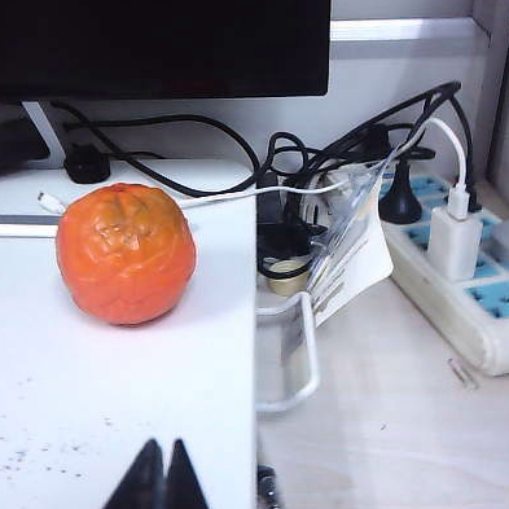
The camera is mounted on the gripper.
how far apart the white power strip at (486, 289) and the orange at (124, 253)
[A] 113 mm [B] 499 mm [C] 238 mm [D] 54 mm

[C]

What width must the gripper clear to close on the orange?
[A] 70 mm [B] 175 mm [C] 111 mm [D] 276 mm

[A]

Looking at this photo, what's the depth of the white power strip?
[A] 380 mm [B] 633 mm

[A]

